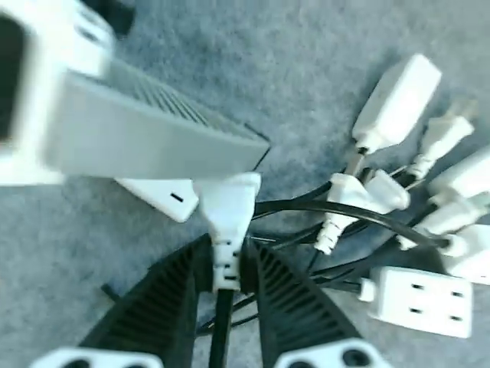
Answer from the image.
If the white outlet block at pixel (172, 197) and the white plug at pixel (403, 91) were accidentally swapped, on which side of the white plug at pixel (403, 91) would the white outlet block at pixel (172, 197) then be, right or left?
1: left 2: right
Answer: 2
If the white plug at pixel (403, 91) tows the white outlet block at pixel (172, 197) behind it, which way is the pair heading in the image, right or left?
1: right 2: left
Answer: 1
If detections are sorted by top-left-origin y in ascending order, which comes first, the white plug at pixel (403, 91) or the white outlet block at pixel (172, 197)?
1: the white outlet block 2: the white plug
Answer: 2
